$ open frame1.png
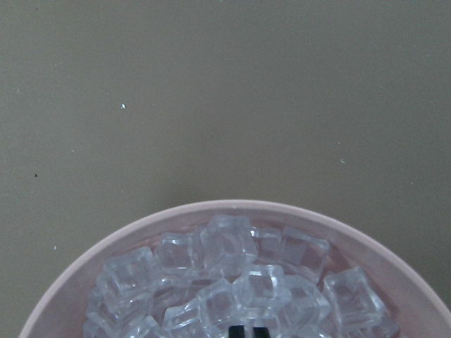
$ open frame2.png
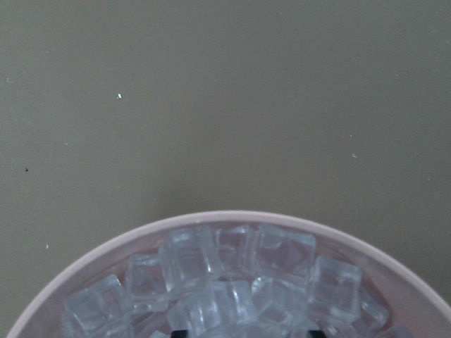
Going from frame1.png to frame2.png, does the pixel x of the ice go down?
yes

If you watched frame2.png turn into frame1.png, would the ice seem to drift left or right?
right

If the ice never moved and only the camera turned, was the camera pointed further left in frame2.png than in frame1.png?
no

